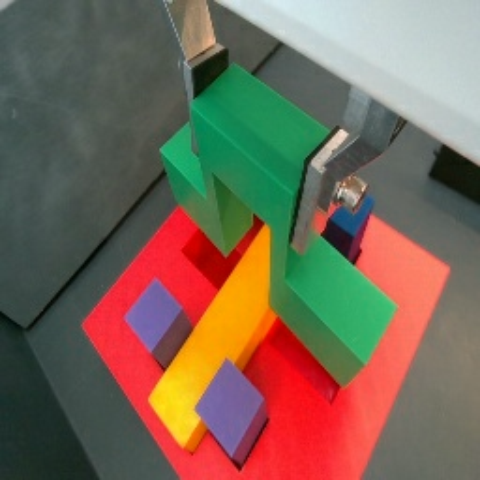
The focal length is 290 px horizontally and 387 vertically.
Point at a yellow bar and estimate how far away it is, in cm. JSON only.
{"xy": [239, 317], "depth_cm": 21.8}
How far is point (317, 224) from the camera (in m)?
0.13
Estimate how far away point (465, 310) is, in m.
0.28
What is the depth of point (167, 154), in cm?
21.5
